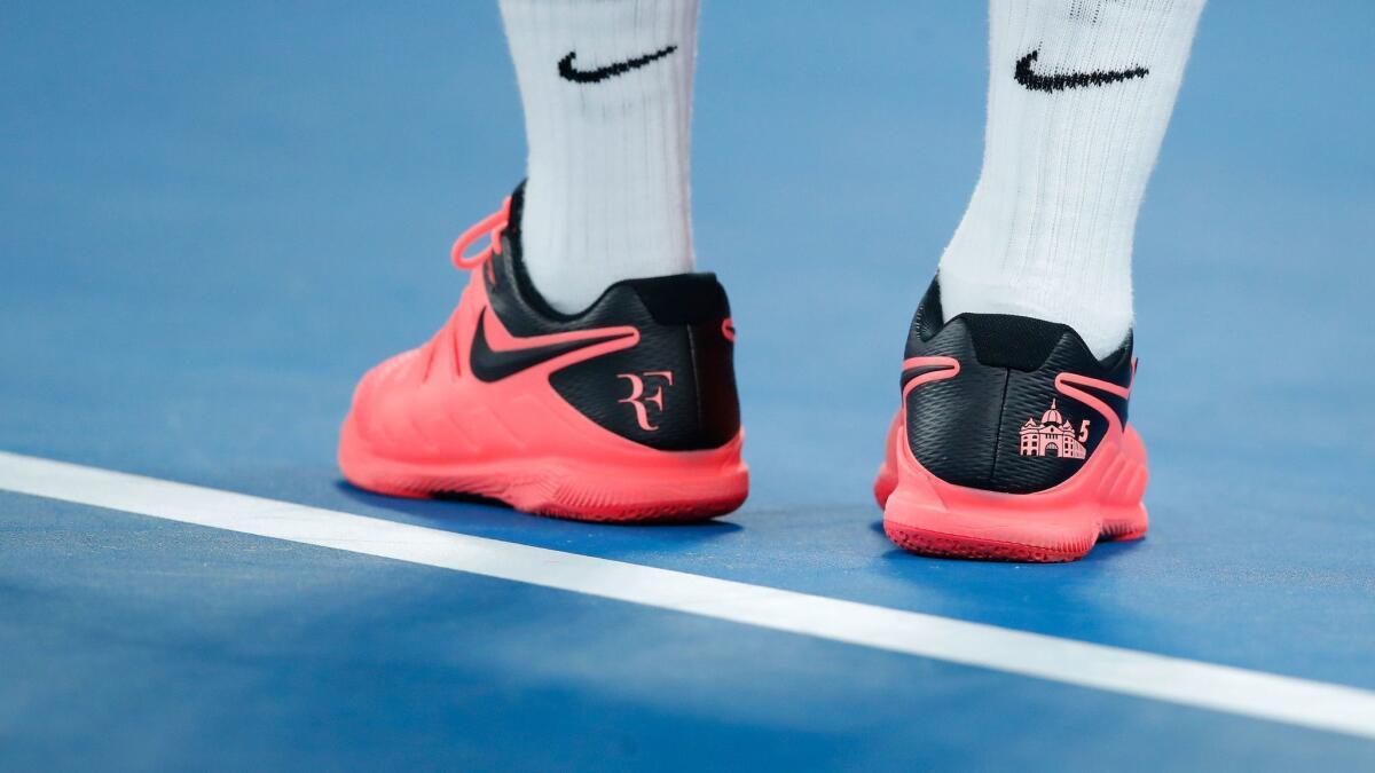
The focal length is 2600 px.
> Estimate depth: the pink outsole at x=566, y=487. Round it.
111 cm.
